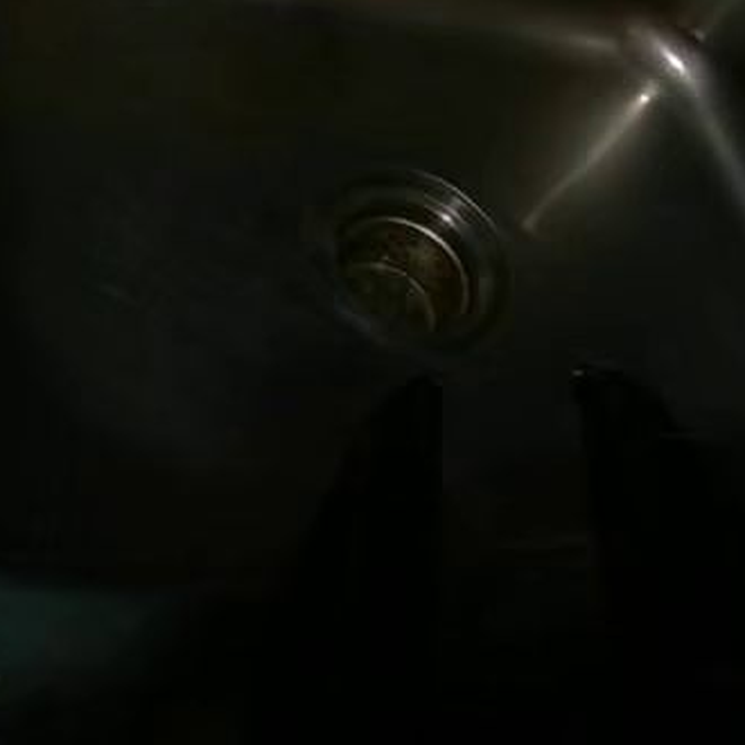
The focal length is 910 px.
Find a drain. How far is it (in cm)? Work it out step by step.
Position in the image: (409, 253)
Endpoints: (380, 176), (449, 346)
Apparent span = √((449 − 380)² + (346 − 176)²) = 183 px
True span ≈ 9.0 cm
Distance = focal length × true span / apparent span = 910 × 9.0 / 183 = 44.8 cm
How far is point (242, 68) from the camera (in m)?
0.43
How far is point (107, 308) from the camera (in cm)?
34.8
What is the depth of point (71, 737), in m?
0.12
